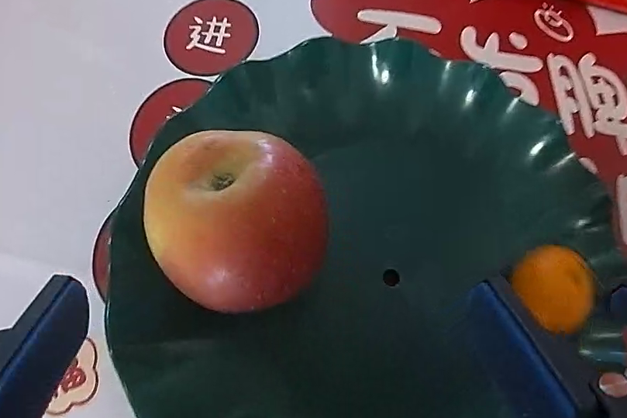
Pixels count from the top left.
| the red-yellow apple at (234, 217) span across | 2.6 inches |
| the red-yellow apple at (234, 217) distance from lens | 6.0 inches |
